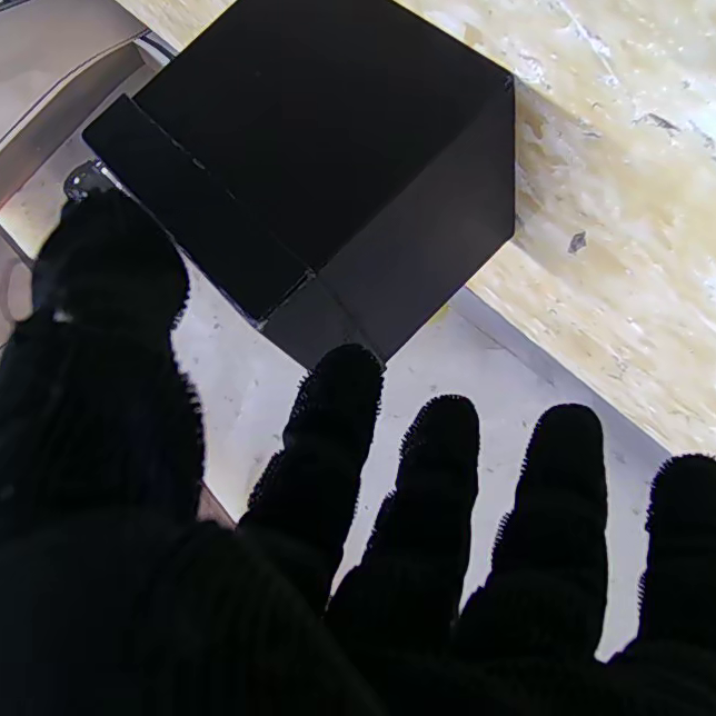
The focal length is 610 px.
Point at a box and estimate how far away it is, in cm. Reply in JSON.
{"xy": [329, 150], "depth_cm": 26.3}
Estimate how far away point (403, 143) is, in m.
0.257
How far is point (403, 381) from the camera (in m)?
0.609
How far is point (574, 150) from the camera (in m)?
0.264
